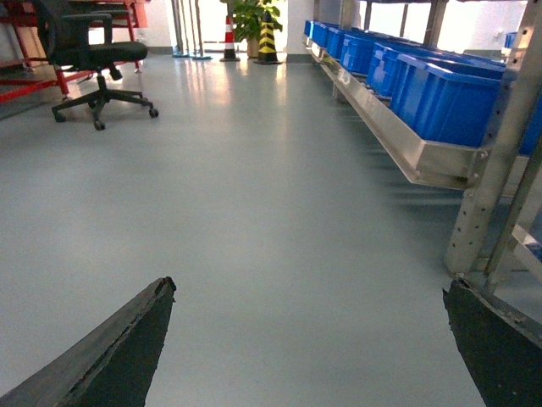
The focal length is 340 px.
### Which of these two is further from the camera: the bins located at (423, 80), the surface at (112, 359)?
The bins located at (423, 80)

### Looking at this photo, is the surface at (525, 77) or the surface at (504, 192) farther from where the picture was taken?
The surface at (504, 192)

### If I'm looking through this camera, how far away is the surface at (72, 386)?
6.3 centimeters

### How far apart are the bins located at (423, 80) and the surface at (112, 359) in real space, point to point?
98.0 centimeters

### Between the surface at (412, 154) and the surface at (527, 392), which is further from where the shot was taken?
The surface at (412, 154)

